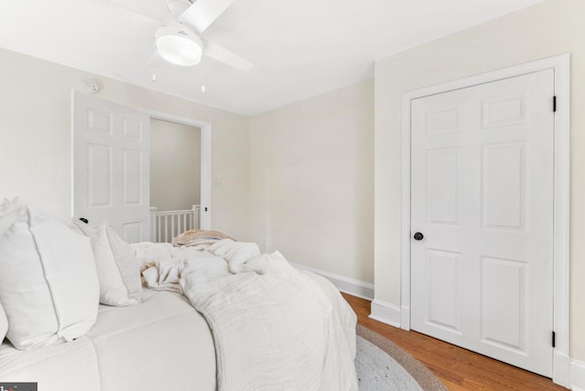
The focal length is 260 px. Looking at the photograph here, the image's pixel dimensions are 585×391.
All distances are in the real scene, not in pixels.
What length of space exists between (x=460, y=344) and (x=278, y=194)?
8.76ft

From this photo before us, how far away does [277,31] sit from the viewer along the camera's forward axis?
205 centimetres

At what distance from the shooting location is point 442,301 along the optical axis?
2142 millimetres

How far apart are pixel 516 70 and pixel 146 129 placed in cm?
348

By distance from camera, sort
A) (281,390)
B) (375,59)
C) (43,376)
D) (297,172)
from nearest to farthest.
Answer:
(43,376) → (281,390) → (375,59) → (297,172)

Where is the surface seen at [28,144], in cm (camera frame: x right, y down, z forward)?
(-246, -48, 239)

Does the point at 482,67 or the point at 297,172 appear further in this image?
the point at 297,172

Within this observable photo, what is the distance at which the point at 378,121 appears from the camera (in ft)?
8.17

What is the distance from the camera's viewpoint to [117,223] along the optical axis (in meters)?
2.73

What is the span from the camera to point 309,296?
1.37 m

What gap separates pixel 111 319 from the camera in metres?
1.00

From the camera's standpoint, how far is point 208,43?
1719 mm

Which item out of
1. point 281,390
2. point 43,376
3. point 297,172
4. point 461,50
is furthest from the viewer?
point 297,172

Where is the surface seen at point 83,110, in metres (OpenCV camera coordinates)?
(-2.00, -0.82, 2.45)

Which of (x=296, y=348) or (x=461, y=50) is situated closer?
(x=296, y=348)

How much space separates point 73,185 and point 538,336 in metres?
3.85

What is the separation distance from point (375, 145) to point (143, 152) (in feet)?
8.44

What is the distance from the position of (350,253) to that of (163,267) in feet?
7.37

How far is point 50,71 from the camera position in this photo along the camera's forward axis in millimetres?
2483

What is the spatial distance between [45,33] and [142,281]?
88.2 inches

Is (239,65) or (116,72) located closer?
(239,65)

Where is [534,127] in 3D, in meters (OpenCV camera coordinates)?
(1.61, -0.46, 1.74)

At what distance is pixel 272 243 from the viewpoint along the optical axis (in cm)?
403
